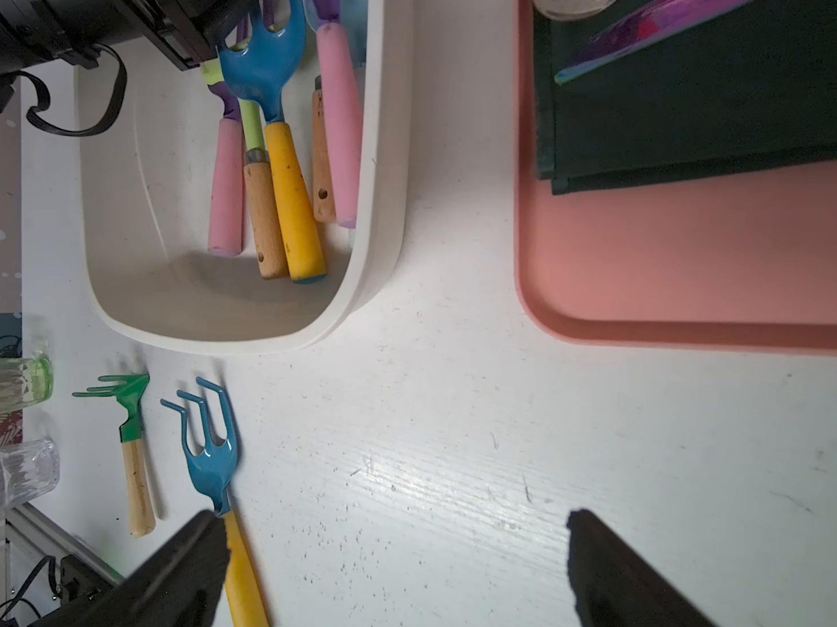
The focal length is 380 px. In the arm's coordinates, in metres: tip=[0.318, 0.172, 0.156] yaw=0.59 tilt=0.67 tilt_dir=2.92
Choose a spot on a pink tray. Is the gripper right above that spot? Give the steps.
Pink tray: pixel (778, 260)
Spot straight below the gripper: (514, 406)
Offset right in the picture ≈ 0.112 m
Offset up in the picture ≈ 0.072 m
Picture right, in the arm's axes = (cos(yaw), sin(yaw)) = (cos(0.59), sin(0.59)) = (0.831, 0.556)
Picture up, in the arm's axes = (-sin(yaw), cos(yaw)) = (-0.556, 0.831)
Move = offset right * picture right + offset up * picture up = 0.112 * (0.831, 0.556) + 0.072 * (-0.556, 0.831) = (0.053, 0.122) m
Target = tip + move = (0.318, 0.172) + (0.053, 0.122) = (0.371, 0.294) m
Length of the move = sqrt(0.053^2 + 0.122^2) = 0.133 m
Lined up (within 0.02 m)? 0.133 >= 0.02, so no
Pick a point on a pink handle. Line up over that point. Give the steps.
Pink handle: pixel (227, 192)
Spot straight below the gripper: (514, 406)
Offset right in the picture ≈ -0.222 m
Offset up in the picture ≈ 0.141 m
Picture right, in the arm's axes = (cos(yaw), sin(yaw)) = (cos(0.59), sin(0.59)) = (0.831, 0.556)
Picture up, in the arm's axes = (-sin(yaw), cos(yaw)) = (-0.556, 0.831)
Move = offset right * picture right + offset up * picture up = -0.222 * (0.831, 0.556) + 0.141 * (-0.556, 0.831) = (-0.263, -0.006) m
Target = tip + move = (0.318, 0.172) + (-0.263, -0.006) = (0.055, 0.166) m
Length of the move = sqrt((-0.263)^2 + (-0.006)^2) = 0.263 m
Lined up before moving (within 0.02 m)? 0.263 >= 0.02, so no
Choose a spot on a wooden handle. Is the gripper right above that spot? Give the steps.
Wooden handle: pixel (140, 504)
Spot straight below the gripper: (514, 406)
Offset right in the picture ≈ -0.362 m
Offset up in the picture ≈ -0.132 m
Picture right, in the arm's axes = (cos(yaw), sin(yaw)) = (cos(0.59), sin(0.59)) = (0.831, 0.556)
Picture up, in the arm's axes = (-sin(yaw), cos(yaw)) = (-0.556, 0.831)
Move = offset right * picture right + offset up * picture up = -0.362 * (0.831, 0.556) + (-0.132) * (-0.556, 0.831) = (-0.227, -0.311) m
Target = tip + move = (0.318, 0.172) + (-0.227, -0.311) = (0.091, -0.139) m
Length of the move = sqrt((-0.227)^2 + (-0.311)^2) = 0.385 m
Lined up (within 0.02 m)? 0.385 >= 0.02, so no
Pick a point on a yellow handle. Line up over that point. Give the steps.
Yellow handle: pixel (292, 196)
Spot straight below the gripper: (514, 406)
Offset right in the picture ≈ -0.141 m
Offset up in the picture ≈ 0.124 m
Picture right, in the arm's axes = (cos(yaw), sin(yaw)) = (cos(0.59), sin(0.59)) = (0.831, 0.556)
Picture up, in the arm's axes = (-sin(yaw), cos(yaw)) = (-0.556, 0.831)
Move = offset right * picture right + offset up * picture up = -0.141 * (0.831, 0.556) + 0.124 * (-0.556, 0.831) = (-0.186, 0.025) m
Target = tip + move = (0.318, 0.172) + (-0.186, 0.025) = (0.132, 0.197) m
Length of the move = sqrt((-0.186)^2 + 0.025^2) = 0.188 m
Lined up before moving (within 0.02 m)? 0.188 >= 0.02, so no
